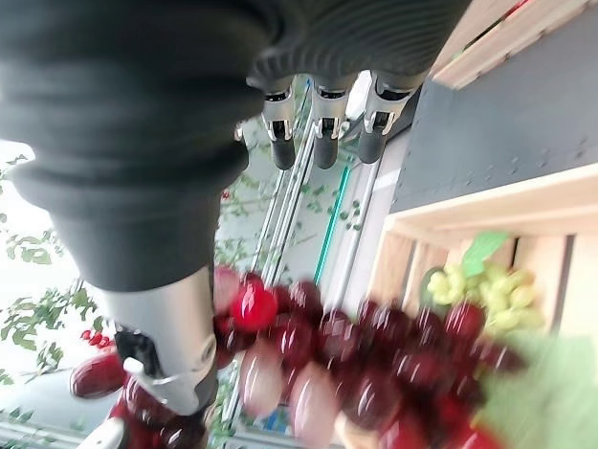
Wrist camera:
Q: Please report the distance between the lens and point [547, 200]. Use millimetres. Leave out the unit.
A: 322
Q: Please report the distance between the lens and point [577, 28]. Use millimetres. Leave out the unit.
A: 467
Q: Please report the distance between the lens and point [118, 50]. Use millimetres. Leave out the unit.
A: 40
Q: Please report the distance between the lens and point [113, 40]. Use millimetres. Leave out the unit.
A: 39
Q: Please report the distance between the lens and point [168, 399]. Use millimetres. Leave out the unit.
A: 104
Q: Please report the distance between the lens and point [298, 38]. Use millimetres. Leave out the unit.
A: 70
